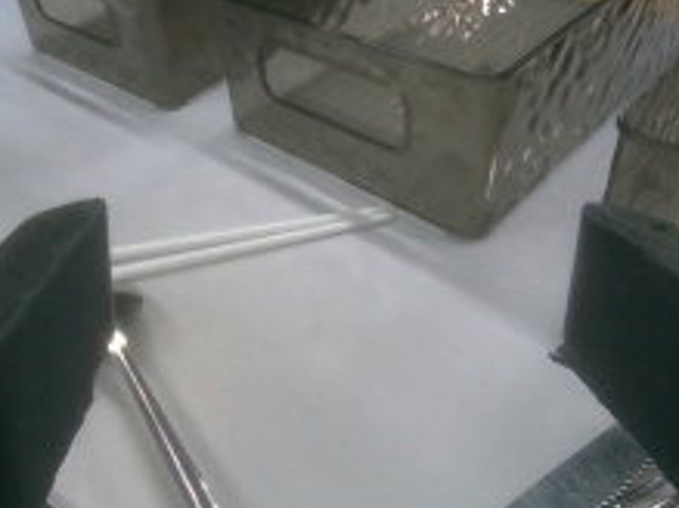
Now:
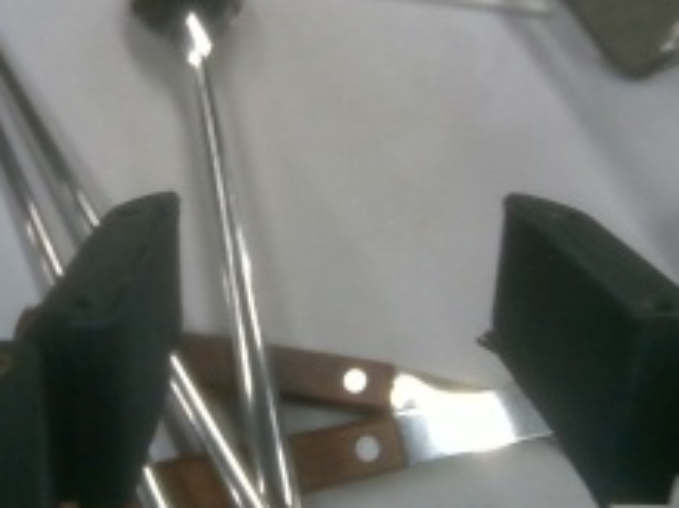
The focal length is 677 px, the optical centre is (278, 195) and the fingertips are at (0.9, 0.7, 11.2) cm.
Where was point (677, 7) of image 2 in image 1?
[478, 179]
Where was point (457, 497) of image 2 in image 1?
out of view
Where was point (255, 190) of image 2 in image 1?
[204, 442]
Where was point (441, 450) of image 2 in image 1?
out of view
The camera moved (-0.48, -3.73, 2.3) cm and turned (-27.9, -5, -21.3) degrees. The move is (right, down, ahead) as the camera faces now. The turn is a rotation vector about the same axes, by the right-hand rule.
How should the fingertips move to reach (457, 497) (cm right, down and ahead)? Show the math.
Same point in image 1: out of view, so can't triangulate
Depth by eye ≈ 17.3 cm
Right of the camera = (x − centre x) × depth / focal length = (457 − 278) × 17.3 / 677 = 4.6 cm
Down from the camera = (y − centre y) × depth / focal length = (497 − 195) × 17.3 / 677 = 7.7 cm
Offset = (right, down, depth) − fingertips = (4.6, 7.7, 17.3) − (0.9, 0.7, 11.2) = (3.7, 7.0, 6.1) cm
If I closed now, would that point be between the fingertips? no
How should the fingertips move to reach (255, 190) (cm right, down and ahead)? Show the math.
Same point in image 1: (204, 442)
Lens distortion: small
Corrected for the turn = (204, 442) rotated by (27.9, 5, 21.3) degrees = (245, 78)
Disparity in y = 78 − 190 = -112 px
Pixels from centre = 78 − 195 = -117 px
Depth = (focal length × move down − pixels from centre × move ahead) / disparity = (677 × (-3.73) − (-117) × 2.3) / (-112) = (-2525.21 − (-269.1)) / (-112) = -2256.11 / (-112) = 20.1 cm
Right of the camera = (x − centre x) × depth / focal length = (255 − 278) × 20.1 / 677 = -0.7 cm
Down from the camera = (y − centre y) × depth / focal length = (190 − 195) × 20.1 / 677 = -0.1 cm
Offset = (right, down, depth) − fingertips = (-0.7, -0.1, 20.1) − (0.9, 0.7, 11.2) = (-1.6, -0.8, 8.9) cm
If I closed now, would that point be between the fingertips? no
